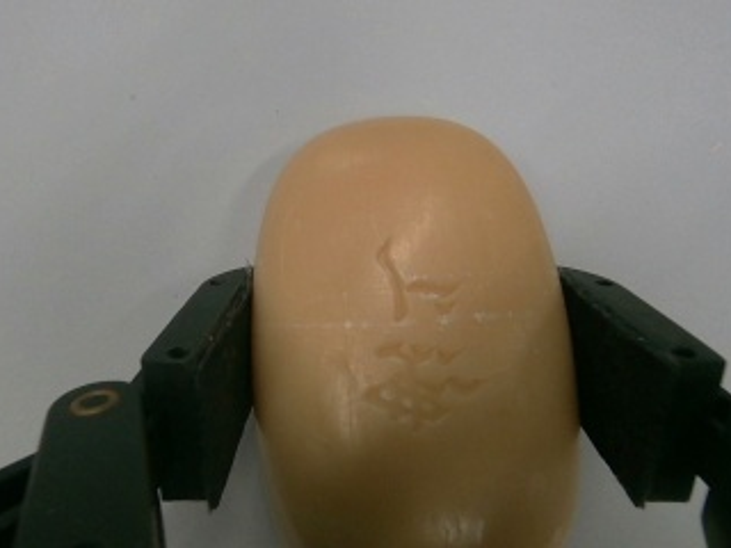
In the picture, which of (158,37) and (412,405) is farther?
(158,37)

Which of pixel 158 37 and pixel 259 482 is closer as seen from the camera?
pixel 259 482

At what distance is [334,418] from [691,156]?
0.349 feet

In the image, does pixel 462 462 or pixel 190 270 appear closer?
pixel 462 462

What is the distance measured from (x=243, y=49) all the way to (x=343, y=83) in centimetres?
2.7

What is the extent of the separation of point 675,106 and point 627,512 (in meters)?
0.09

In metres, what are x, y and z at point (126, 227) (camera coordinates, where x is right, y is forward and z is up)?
(-0.055, 0.113, 0.011)

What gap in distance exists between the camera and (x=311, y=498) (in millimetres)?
71

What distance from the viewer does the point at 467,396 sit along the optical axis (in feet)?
0.24

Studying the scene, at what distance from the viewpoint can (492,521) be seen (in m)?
0.07

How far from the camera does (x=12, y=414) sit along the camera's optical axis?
0.10 meters

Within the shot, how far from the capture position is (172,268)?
11.1cm

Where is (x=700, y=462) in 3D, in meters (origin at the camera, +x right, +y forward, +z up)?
(0.046, 0.068, -0.026)

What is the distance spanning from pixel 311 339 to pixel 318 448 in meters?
0.02

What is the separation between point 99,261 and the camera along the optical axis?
0.11 metres

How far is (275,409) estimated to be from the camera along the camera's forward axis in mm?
76

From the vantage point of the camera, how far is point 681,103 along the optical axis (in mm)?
122

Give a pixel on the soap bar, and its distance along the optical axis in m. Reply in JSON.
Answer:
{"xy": [416, 343], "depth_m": 0.073}
